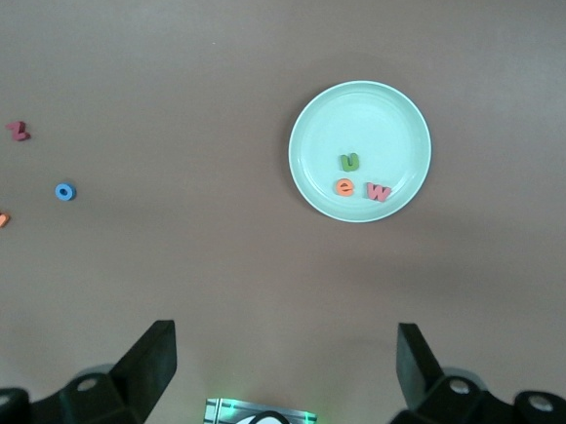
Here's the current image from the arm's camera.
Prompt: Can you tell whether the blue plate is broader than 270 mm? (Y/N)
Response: N

